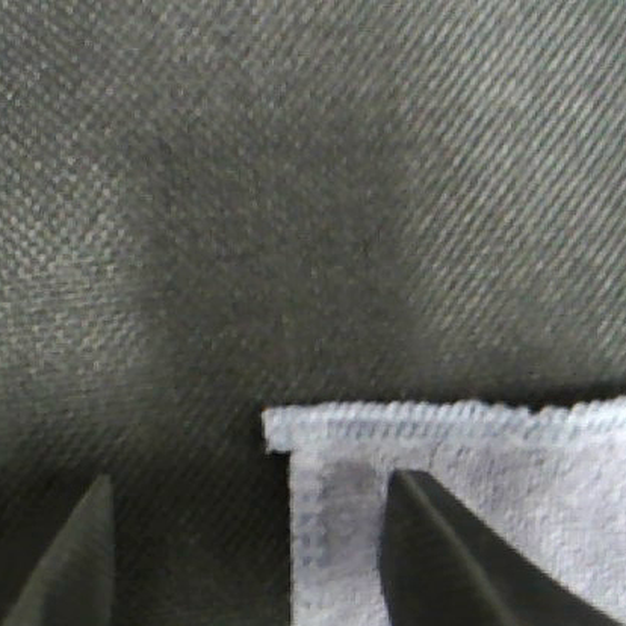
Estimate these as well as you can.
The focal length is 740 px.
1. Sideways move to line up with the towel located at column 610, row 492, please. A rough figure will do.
Just about 6 centimetres to the right.
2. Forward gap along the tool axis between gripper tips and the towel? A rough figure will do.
1 centimetre from the fingertips.
